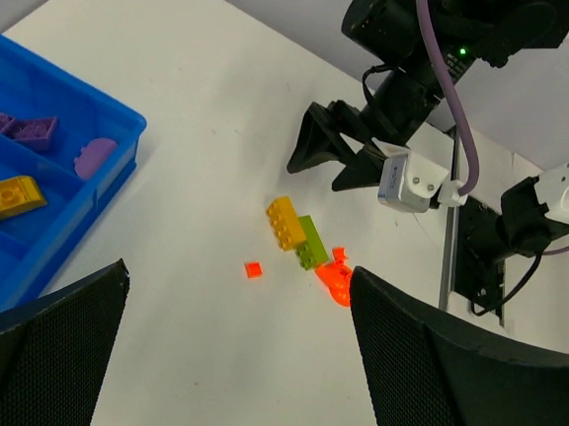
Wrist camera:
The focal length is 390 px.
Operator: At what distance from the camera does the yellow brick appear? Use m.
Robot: 0.392 m
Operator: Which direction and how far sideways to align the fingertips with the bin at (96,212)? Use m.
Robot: 0.166 m left
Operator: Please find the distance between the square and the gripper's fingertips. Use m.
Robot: 0.319 m
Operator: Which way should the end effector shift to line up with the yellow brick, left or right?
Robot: left
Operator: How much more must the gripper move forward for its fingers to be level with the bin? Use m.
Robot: 0.196 m
